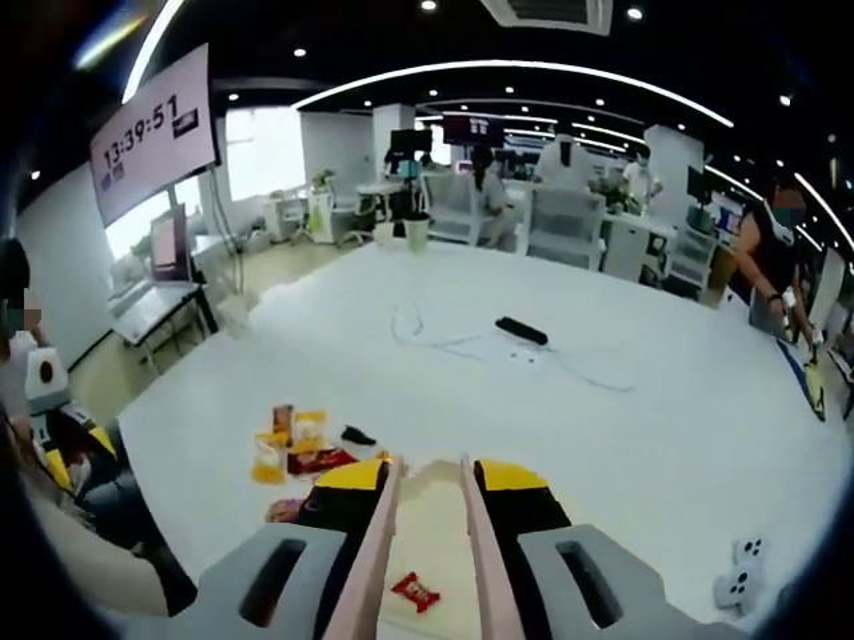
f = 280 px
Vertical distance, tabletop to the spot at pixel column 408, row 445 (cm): 0.0
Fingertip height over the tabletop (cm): 20.8
